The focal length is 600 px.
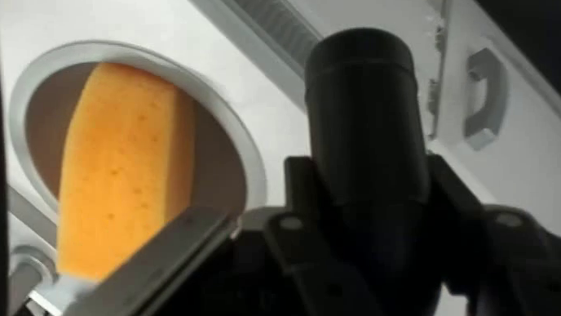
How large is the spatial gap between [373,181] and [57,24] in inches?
8.97

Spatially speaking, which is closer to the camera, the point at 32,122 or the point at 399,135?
the point at 399,135

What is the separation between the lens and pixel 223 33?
0.282 meters

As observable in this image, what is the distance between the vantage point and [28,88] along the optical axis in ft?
1.094

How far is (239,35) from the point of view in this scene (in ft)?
0.945

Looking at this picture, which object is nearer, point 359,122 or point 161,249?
point 161,249

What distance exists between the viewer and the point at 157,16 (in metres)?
0.286

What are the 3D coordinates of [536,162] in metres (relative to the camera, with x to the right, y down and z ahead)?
(0.206, 0.004, 0.489)

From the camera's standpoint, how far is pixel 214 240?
117 millimetres

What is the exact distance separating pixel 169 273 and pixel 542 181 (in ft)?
1.424

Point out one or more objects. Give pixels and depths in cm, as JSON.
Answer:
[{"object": "black bottle", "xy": [367, 113], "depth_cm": 14.8}]

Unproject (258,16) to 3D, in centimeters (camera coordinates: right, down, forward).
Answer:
(-1.2, -7.3, 30.4)

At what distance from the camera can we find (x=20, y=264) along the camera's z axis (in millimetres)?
416

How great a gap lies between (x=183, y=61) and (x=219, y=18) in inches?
1.20

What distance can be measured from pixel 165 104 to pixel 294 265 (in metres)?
0.206

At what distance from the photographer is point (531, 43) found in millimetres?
631

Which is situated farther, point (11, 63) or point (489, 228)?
point (11, 63)

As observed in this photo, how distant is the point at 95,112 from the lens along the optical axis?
0.295 m
